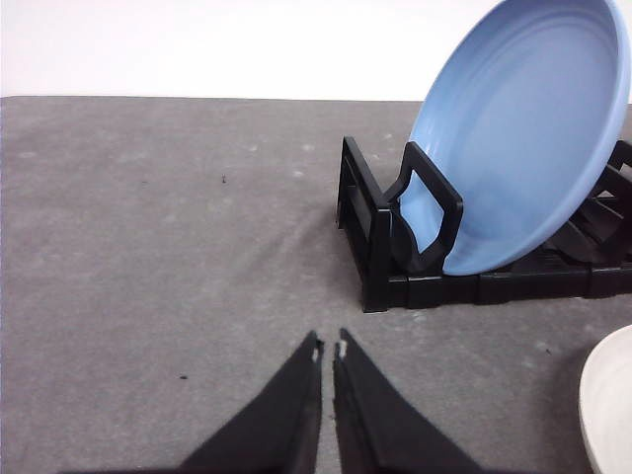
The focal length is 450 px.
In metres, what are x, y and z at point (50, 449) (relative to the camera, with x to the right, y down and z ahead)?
(-0.131, 0.100, 0.211)

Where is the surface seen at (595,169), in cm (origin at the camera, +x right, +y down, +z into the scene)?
(13.1, -3.3, 22.1)

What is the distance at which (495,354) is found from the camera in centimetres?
27.7

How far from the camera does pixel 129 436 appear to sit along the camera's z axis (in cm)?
21.9

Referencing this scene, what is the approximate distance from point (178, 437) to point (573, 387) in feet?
0.714

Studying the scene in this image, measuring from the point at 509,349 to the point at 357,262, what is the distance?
119mm

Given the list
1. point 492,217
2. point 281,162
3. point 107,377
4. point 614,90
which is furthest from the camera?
point 281,162

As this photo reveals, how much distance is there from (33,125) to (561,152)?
589 mm

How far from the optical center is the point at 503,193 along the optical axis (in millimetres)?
305

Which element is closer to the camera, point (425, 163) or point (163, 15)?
point (425, 163)

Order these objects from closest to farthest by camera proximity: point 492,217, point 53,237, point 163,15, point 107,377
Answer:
point 107,377 < point 492,217 < point 53,237 < point 163,15

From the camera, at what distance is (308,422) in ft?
0.276

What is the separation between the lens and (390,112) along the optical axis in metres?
0.678

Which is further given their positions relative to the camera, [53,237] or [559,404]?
[53,237]

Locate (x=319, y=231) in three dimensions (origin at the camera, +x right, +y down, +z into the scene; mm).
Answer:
(-8, -4, 386)

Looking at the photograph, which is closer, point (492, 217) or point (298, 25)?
point (492, 217)

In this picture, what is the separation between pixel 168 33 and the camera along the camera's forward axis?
0.633 m

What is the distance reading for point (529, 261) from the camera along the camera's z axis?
1.079 ft

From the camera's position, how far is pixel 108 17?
0.616 meters

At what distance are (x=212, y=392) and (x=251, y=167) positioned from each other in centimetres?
29.4

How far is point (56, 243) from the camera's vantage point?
0.351 m

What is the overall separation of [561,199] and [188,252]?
0.259 metres

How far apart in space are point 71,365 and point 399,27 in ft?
1.993
